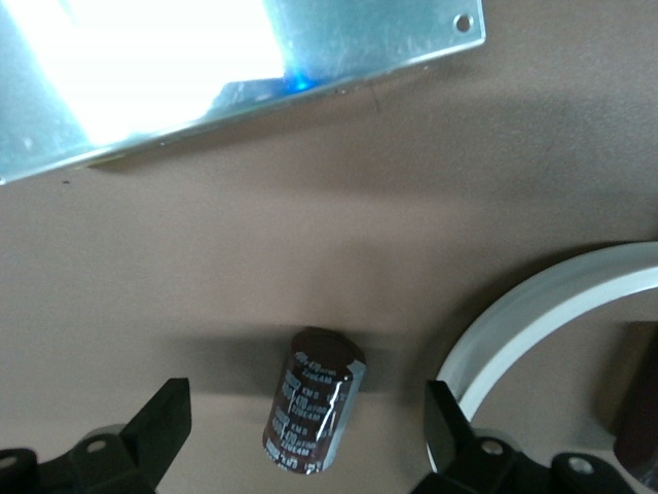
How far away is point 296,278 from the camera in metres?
0.15

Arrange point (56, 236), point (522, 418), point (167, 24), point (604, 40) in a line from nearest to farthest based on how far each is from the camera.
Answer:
point (167, 24), point (604, 40), point (56, 236), point (522, 418)

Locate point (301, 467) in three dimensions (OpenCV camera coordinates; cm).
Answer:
(-1.1, 8.1, 14.9)

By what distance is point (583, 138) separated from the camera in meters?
0.14

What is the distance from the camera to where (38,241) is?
0.494 ft

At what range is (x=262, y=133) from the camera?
0.451 ft

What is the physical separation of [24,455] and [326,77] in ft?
0.40

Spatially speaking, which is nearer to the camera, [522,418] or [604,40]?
[604,40]

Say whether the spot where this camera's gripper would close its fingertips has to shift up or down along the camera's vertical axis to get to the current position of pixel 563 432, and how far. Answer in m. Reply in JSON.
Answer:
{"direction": "down", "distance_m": 0.019}

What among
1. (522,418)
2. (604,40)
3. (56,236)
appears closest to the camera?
(604,40)

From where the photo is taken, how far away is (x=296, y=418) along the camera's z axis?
143mm

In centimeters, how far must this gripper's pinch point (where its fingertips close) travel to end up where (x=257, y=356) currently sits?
2.8

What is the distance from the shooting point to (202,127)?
0.353 feet

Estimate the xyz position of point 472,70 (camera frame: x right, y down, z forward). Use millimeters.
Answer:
(46, -59, 130)

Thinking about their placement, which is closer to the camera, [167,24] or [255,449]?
[167,24]

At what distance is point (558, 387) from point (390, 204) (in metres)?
0.11

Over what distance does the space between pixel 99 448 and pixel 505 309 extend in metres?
0.14

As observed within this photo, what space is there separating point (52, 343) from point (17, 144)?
9.9 centimetres

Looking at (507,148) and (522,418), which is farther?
(522,418)

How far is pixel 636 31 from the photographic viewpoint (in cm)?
12.6

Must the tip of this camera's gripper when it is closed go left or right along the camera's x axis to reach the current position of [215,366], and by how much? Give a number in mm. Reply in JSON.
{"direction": "left", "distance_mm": 39}

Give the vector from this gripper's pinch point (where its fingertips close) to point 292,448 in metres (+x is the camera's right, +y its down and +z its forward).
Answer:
(-0.004, 0.010, -0.018)

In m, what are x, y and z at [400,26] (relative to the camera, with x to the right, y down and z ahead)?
(0.016, -0.053, 0.092)

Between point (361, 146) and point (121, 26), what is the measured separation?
77 millimetres

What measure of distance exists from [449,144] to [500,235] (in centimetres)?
3.9

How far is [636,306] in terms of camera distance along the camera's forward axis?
0.16 meters

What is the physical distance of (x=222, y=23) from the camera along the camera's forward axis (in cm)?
9.3
